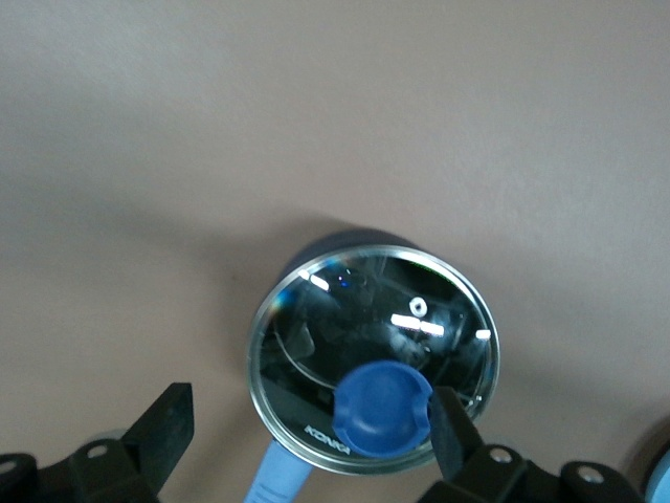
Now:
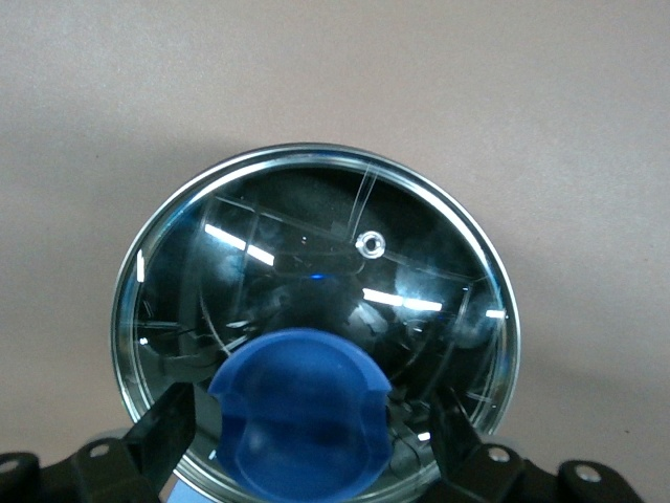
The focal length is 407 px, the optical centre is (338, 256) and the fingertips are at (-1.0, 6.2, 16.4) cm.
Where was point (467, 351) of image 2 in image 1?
[461, 363]
